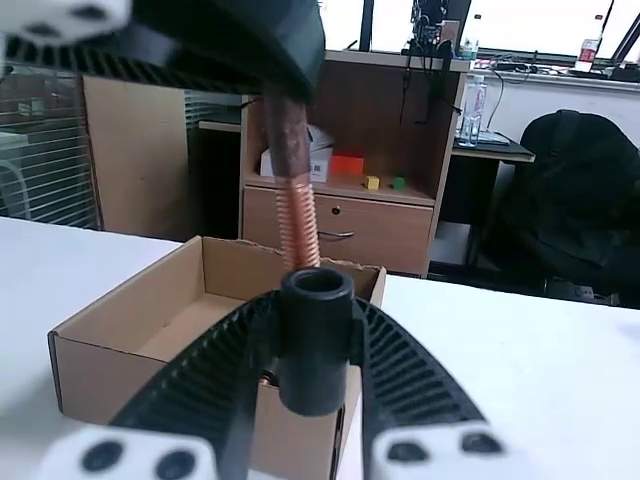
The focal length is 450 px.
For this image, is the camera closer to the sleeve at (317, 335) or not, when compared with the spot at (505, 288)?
yes

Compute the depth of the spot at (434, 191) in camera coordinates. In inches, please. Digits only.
38.9

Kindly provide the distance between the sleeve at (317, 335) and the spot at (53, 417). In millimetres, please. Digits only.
188

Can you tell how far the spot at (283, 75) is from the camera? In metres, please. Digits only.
0.104

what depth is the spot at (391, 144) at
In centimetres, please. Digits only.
114.0

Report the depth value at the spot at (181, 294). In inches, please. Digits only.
12.8

